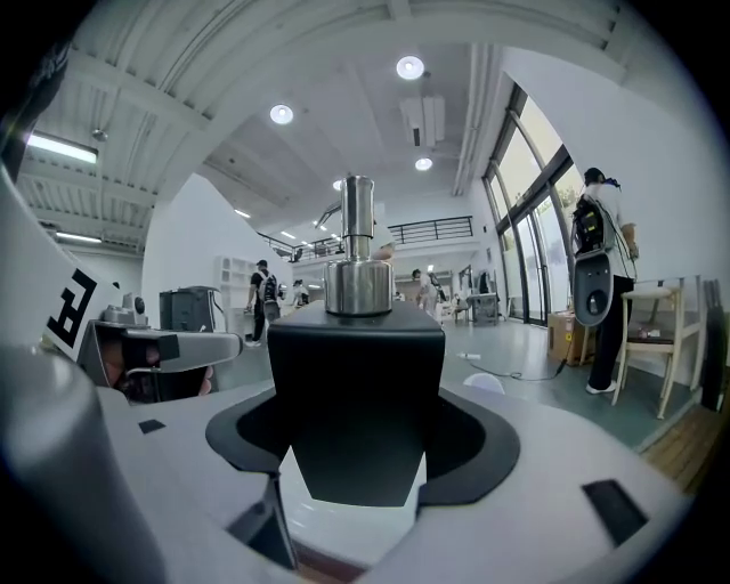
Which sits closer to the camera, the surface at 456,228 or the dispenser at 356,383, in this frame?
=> dispenser at 356,383
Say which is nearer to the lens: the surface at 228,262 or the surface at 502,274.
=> surface at 228,262
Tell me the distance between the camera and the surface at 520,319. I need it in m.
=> 3.30
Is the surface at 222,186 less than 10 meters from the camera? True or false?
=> true
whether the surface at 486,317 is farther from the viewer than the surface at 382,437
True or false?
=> true
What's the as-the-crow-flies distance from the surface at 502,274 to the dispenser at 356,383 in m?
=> 5.56
